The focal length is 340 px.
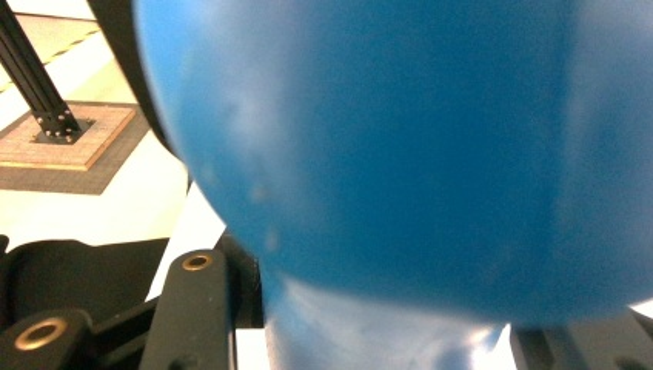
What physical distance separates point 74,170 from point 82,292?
1.213m

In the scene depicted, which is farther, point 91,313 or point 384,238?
point 91,313

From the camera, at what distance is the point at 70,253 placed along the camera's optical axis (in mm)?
338

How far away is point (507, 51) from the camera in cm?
4.0

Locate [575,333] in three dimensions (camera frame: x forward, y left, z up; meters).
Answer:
(0.059, -0.044, -0.026)

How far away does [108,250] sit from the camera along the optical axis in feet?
1.136

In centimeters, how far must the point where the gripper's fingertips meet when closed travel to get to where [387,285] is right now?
5.6

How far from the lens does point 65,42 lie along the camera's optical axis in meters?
2.117

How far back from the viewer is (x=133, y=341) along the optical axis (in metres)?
0.066

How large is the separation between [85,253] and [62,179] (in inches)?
44.96

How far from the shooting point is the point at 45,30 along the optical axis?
224.4cm

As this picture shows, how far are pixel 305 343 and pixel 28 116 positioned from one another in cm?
195.2

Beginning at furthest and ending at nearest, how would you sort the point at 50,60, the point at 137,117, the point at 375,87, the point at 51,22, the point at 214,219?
1. the point at 51,22
2. the point at 50,60
3. the point at 137,117
4. the point at 214,219
5. the point at 375,87

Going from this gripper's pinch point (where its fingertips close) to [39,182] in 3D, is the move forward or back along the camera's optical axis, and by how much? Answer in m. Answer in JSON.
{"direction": "forward", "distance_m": 1.090}

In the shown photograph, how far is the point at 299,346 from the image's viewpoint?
3.13 inches

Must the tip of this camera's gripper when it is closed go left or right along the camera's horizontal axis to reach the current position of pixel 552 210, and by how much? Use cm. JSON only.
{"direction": "right", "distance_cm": 2.3}

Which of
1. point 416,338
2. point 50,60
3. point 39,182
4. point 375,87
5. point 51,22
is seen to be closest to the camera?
point 375,87

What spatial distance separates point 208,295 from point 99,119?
1752 mm

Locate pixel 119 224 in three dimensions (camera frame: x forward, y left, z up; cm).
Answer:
(107.5, 66.7, -12.8)

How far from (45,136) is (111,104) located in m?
0.314

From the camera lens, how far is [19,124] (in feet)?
4.690

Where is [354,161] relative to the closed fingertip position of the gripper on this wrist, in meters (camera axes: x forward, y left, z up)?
(-0.066, 0.005, 0.010)

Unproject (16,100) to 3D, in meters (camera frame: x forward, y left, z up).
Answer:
(1.572, 1.463, 0.395)

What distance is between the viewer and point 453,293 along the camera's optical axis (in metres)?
0.057

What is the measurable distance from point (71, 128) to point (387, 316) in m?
1.708

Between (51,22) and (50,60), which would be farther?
(51,22)
